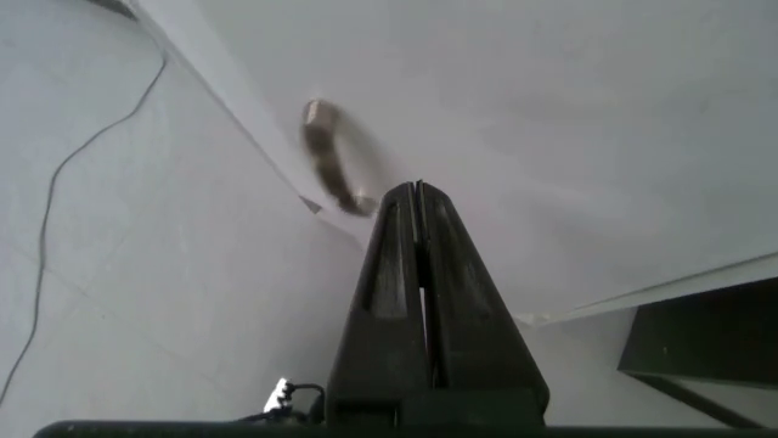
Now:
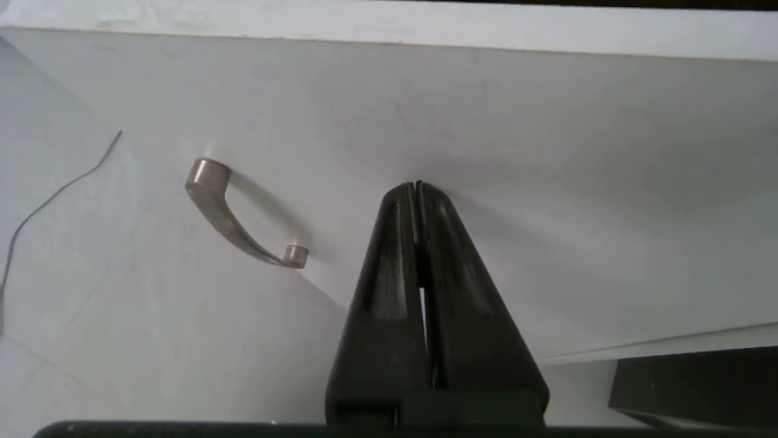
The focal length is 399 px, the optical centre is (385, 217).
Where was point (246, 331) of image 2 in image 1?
[272, 278]
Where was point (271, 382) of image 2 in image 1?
[294, 327]
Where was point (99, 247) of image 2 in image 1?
[133, 192]
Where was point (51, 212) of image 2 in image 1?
[88, 156]
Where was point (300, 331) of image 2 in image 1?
[324, 281]
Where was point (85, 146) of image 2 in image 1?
[121, 94]
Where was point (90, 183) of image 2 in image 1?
[125, 130]
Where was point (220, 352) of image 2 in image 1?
[247, 296]
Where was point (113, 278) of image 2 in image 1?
[147, 221]
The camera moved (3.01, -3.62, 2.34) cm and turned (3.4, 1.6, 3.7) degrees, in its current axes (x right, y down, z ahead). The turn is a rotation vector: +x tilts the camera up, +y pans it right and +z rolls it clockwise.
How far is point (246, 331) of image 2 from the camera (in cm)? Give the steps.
In image 1: (272, 278)
Lens distortion: small
Corrected for the turn = (272, 278) rotated by (-3.4, -1.6, -3.7) degrees = (264, 311)
Disparity in y = 311 - 331 = -20 px
Pixels from centre = 311 - 217 = 94 px
Depth = (focal length * move down - pixels from centre * move ahead) / disparity = (399 * (-3.62) - 94 * 2.34) / (-20) = (-1444.38 - 219.96) / (-20) = -1664.34 / (-20) = 83.2 cm
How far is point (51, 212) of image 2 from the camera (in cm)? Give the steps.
In image 1: (88, 156)
Lens distortion: small
Corrected for the turn = (88, 156) rotated by (-3.4, -1.6, -3.7) degrees = (70, 199)
Disparity in x = 70 - 51 = 19 px
Pixels from centre = 70 - 385 = -315 px
Depth = (focal length * move right - pixels from centre * move ahead) / disparity = (399 * 3.01 - (-315) * 2.34) / 19 = (1200.99 - (-737.1)) / 19 = 1938.09 / 19 = 102.0 cm
